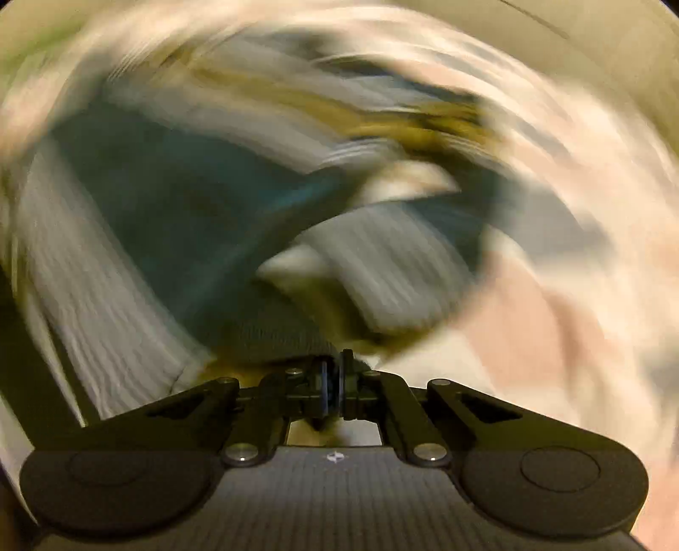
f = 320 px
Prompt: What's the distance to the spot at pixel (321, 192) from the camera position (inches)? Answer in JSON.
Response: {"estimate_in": 9.3}

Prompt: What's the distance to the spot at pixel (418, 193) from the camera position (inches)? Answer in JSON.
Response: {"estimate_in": 10.4}

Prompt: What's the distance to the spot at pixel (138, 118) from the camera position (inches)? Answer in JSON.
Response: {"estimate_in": 10.5}

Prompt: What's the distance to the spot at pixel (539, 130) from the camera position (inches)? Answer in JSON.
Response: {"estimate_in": 17.0}

